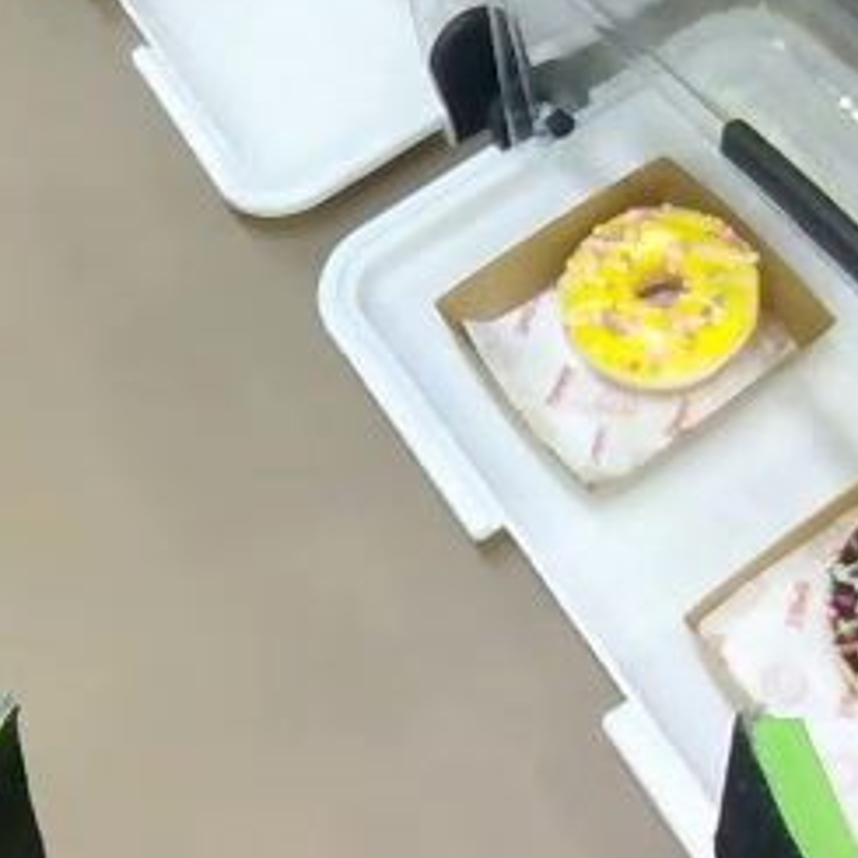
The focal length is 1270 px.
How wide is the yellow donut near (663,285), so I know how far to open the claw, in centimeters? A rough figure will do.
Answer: 9 centimeters or so.
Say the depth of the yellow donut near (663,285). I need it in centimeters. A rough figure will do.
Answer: 58 centimeters, roughly.
